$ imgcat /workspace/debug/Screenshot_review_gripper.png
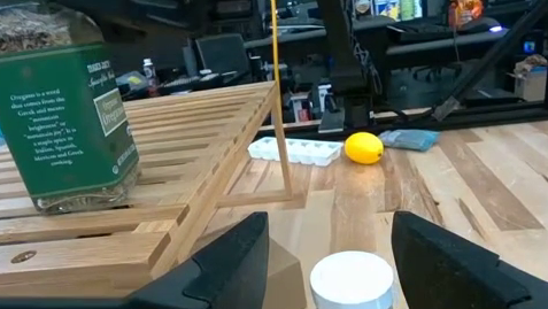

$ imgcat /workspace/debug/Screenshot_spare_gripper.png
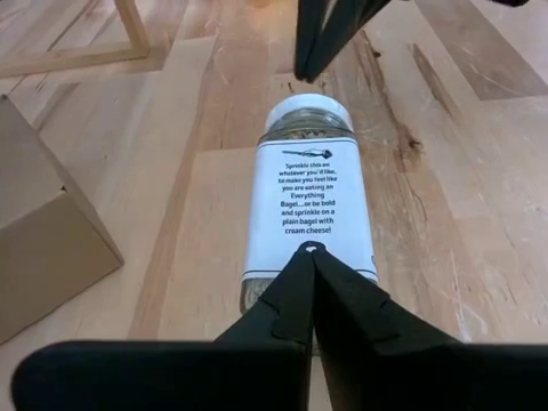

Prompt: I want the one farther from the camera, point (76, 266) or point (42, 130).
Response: Point (42, 130) is further away.

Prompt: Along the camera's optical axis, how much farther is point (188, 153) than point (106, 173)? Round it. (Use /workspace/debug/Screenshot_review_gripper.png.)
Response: That's about 0.07 meters.

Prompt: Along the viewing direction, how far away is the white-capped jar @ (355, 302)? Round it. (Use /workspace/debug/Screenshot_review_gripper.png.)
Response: 0.18 meters or so.

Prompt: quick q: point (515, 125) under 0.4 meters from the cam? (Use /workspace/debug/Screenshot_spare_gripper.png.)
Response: Yes.

